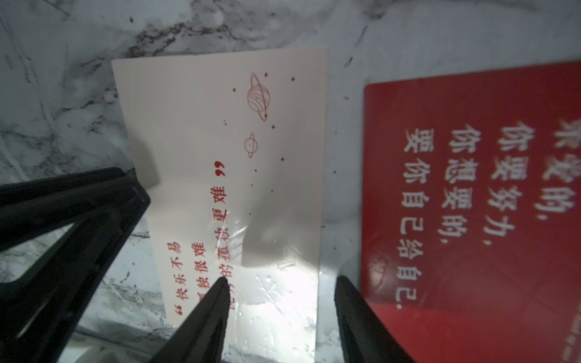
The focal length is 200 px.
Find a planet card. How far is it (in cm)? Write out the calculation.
Location: (226, 151)
Endpoints: (218, 53), (230, 346)
Span in pixels = √((230 − 218)² + (346 − 53)²) = 293 px
Actual span ≈ 14.9 cm
Distance from the camera = focal length × actual span ÷ span in pixels = 200 × 14.9 ÷ 293 = 10.2 cm
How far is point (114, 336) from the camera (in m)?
0.148
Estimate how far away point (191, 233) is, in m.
0.109
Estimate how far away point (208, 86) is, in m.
0.089
